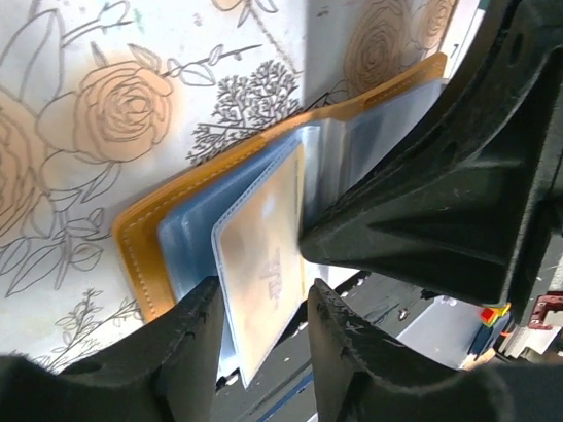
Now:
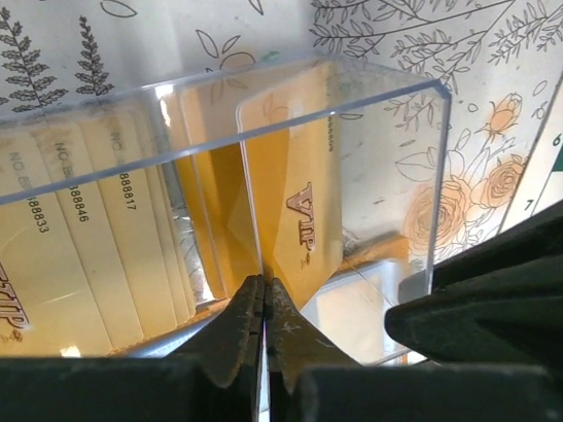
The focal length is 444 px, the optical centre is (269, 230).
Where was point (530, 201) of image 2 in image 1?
[455, 46]
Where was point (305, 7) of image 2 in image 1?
out of view
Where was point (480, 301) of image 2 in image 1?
moved
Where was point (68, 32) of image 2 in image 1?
out of view
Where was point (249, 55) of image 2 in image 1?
out of view
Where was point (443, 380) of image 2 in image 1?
on the gripper
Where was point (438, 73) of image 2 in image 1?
out of view
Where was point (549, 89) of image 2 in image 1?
out of view
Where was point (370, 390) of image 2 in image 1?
on the gripper
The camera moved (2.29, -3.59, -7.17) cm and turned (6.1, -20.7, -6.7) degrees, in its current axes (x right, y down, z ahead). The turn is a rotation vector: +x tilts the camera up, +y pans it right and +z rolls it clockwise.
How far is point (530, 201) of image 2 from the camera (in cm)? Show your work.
Match in image 1: (455, 46)
Lens distortion: small
Without the rotation = (455, 46) rotated by (-6.1, 20.7, 6.7) degrees = (700, 96)
Parallax in x = 700 − 530 = 170 px
Pixels from centre = 700 − 269 = 431 px
Depth = (focal length × move right − pixels from centre × move ahead) / parallax = (444 × 2.29 − 431 × (-7.17)) / 170 = (1016.76 − (-3090.27)) / 170 = 4107.03 / 170 = 24.2 cm
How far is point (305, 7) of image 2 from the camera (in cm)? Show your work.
Match in image 1: out of view, so can't triangulate
Estimated depth ≈ 14.8 cm
